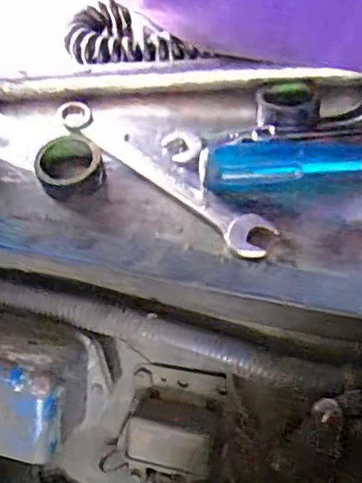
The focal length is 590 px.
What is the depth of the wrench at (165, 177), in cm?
36.3
